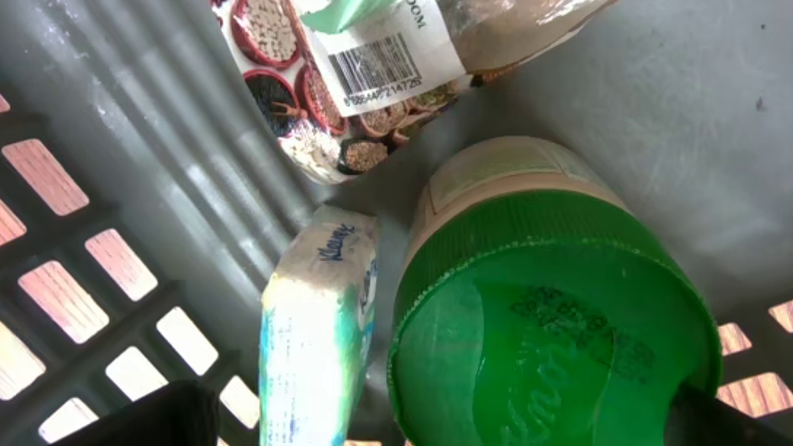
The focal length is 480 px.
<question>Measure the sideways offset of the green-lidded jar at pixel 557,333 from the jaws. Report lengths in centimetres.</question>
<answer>Right by 2.5 centimetres</answer>
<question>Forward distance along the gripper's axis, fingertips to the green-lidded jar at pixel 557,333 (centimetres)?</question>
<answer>0.6 centimetres</answer>
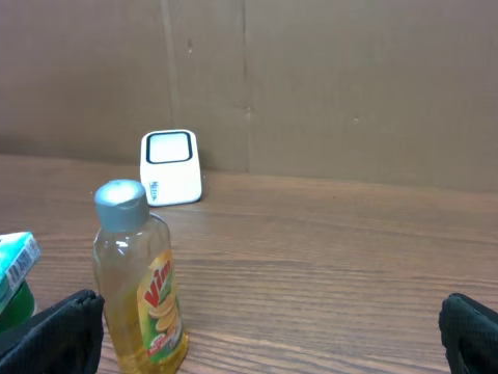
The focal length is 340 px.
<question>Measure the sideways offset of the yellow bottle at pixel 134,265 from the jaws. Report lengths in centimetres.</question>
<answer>Left by 9.8 centimetres</answer>
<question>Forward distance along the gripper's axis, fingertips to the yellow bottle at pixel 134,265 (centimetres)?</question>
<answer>10.9 centimetres</answer>
